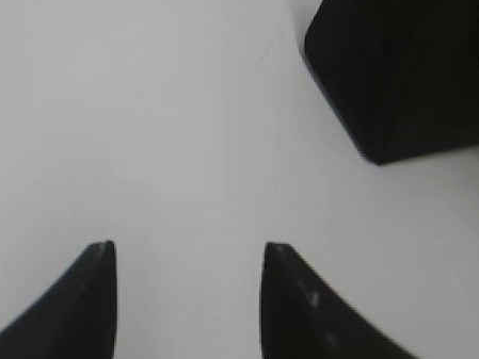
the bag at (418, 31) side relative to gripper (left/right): right
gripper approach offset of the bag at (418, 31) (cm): 28.0
